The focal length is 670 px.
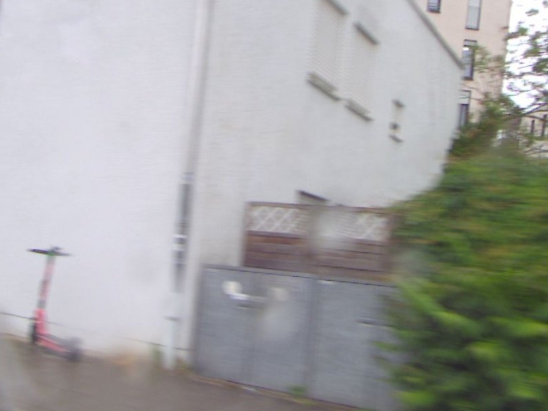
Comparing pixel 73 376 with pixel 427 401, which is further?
pixel 73 376

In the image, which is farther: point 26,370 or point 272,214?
point 272,214

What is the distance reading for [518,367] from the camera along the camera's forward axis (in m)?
5.51

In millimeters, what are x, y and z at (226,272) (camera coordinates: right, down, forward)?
(-542, 731, 7589)

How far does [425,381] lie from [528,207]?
5.29 feet

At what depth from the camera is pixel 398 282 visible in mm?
6505

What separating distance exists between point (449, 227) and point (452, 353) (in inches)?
42.3

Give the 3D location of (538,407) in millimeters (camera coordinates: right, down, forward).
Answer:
(2098, 1544, 5373)

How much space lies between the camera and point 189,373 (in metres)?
7.37

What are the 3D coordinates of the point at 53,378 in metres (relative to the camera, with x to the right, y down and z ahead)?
(-2.74, 2.06, 8.04)

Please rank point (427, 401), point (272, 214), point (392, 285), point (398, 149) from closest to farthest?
point (427, 401) → point (392, 285) → point (272, 214) → point (398, 149)

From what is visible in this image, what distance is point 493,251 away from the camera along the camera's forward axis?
18.9ft

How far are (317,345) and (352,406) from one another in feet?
2.17

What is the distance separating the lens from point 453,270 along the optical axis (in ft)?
19.2

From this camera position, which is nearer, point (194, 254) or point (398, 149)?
point (194, 254)

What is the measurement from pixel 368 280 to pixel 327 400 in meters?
1.26

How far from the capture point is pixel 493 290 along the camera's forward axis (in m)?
5.40

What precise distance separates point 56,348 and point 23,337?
1.45 m

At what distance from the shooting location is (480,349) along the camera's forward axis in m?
5.28

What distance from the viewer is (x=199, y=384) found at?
7057 mm

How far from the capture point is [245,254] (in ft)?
26.8

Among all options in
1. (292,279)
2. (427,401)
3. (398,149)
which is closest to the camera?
(427,401)

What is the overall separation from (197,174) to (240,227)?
1.02 m
